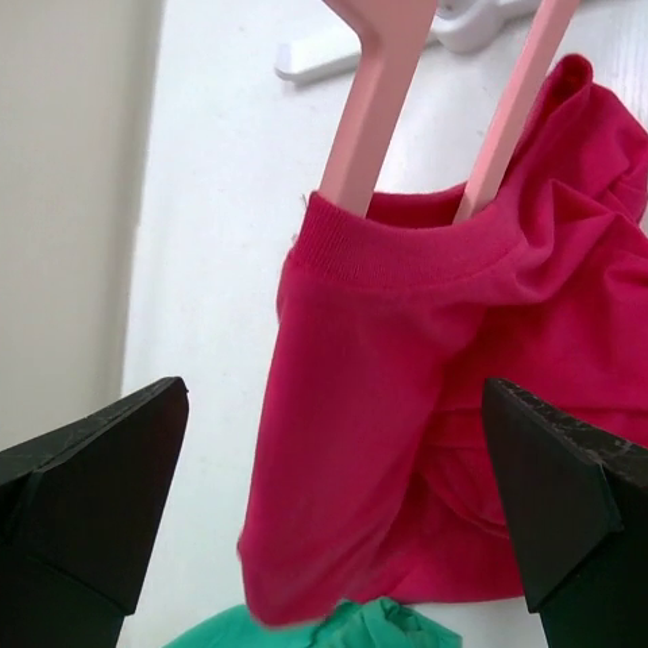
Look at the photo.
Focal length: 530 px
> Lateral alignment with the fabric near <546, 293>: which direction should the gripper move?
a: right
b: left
a
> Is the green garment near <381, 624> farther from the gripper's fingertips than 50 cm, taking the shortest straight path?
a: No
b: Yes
a
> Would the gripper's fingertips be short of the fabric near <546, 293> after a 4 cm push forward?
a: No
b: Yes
b
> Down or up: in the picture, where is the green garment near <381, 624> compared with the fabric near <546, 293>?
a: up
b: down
b
